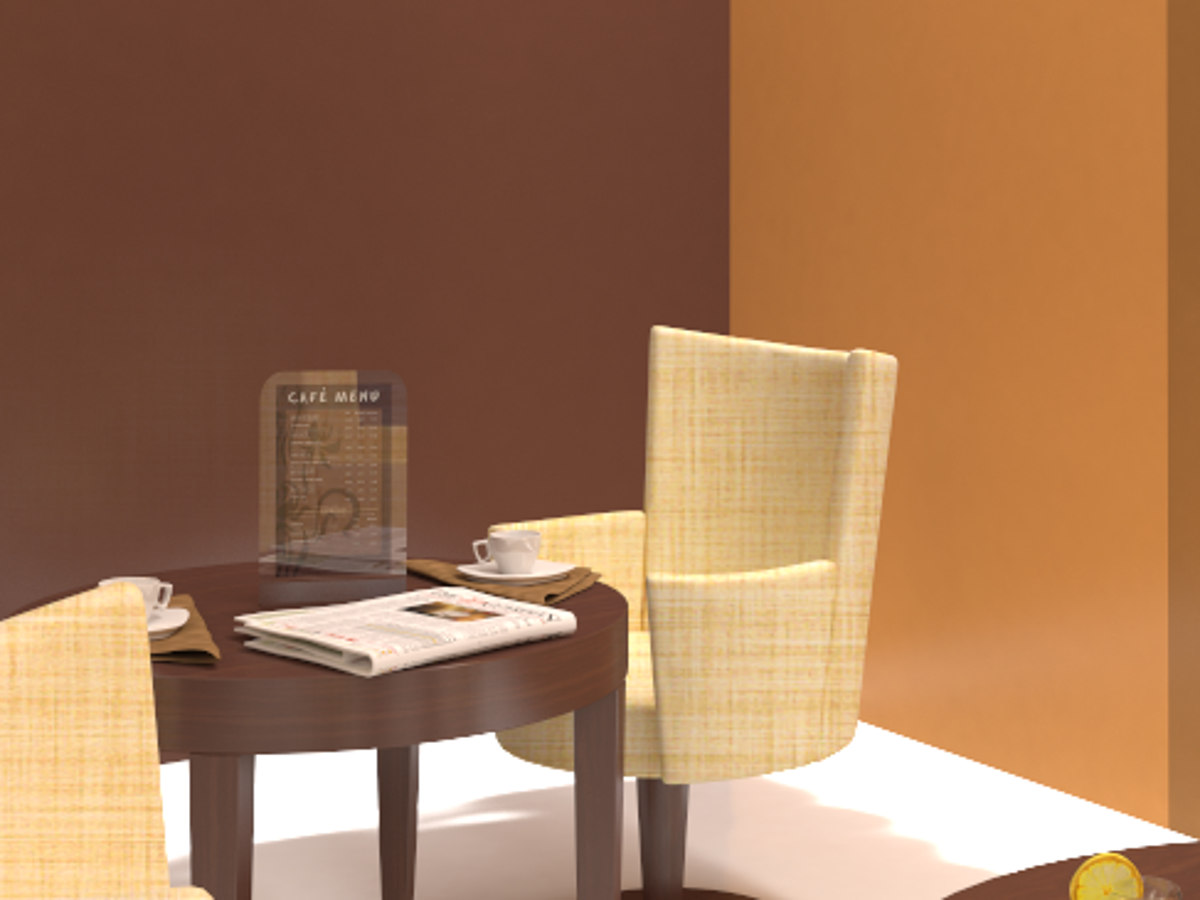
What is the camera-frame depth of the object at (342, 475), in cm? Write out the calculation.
Edge pixels: (333, 371), (333, 601)
Real size parallel to the image plane ≈ 33.5 cm
Size in pixels = 601 - 371 = 230 px
Focal length ≈ 2190 px
Distance from the camera = focal length × real size / size in pixels = 2190 × 33.5 / 230 = 319.0 cm
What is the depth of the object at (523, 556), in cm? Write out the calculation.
Edge pixels: (457, 567), (568, 572)
Real size parallel to the image plane ≈ 17.0 cm
Size in pixels = √((568 - 457)² + (572 - 567)²) = 111 px
Distance from the camera = focal length × real size / size in pixels = 2190 × 17.0 / 111 = 335.4 cm
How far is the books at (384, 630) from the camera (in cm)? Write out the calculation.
Edge pixels: (267, 651), (559, 608)
Real size parallel to the image plane ≈ 39.3 cm
Size in pixels = √((559 - 267)² + (651 - 608)²) = 295 px
Distance from the camera = focal length × real size / size in pixels = 2190 × 39.3 / 295 = 291.8 cm
